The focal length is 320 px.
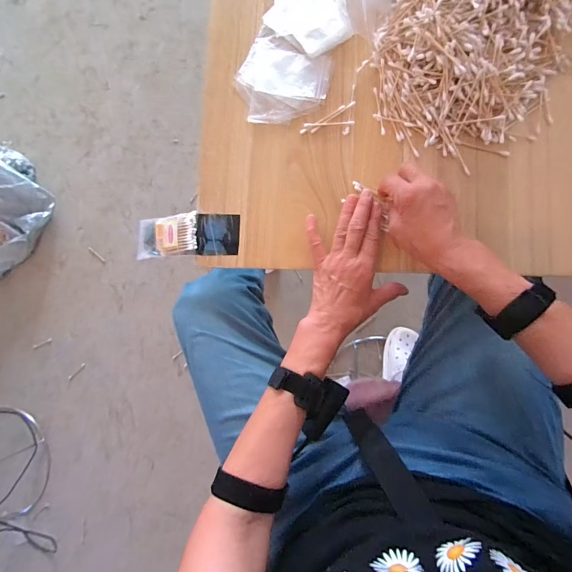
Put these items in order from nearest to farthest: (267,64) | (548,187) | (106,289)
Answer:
1. (548,187)
2. (267,64)
3. (106,289)

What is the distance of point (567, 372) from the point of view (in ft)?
0.883

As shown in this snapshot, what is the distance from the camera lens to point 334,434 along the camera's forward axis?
1.445ft

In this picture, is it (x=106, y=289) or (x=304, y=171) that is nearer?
(x=304, y=171)

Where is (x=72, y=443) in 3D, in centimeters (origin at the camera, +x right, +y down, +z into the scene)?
(-69.7, 51.3, 112.5)

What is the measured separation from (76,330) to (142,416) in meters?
0.363

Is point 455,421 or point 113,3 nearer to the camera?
point 455,421

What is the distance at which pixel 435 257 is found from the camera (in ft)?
1.094

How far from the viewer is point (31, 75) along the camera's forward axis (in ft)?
3.819

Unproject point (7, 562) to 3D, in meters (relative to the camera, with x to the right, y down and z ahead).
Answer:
(-0.850, 0.843, 1.084)

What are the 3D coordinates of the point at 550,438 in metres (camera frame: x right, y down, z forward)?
(0.311, 0.178, 0.373)

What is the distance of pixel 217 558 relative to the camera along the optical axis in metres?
0.270

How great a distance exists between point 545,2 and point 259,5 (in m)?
0.386

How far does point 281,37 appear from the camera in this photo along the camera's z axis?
0.462m

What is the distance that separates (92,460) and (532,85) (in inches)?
55.62

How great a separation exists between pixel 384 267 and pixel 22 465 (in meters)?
1.300

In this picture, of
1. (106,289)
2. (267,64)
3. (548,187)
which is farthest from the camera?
(106,289)

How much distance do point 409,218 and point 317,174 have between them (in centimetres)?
16.0

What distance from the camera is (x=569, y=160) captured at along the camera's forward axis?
0.377 m

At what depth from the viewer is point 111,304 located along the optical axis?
3.565ft

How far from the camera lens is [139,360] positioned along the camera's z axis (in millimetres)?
1080

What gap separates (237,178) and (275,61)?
0.591ft

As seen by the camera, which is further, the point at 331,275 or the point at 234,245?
the point at 234,245
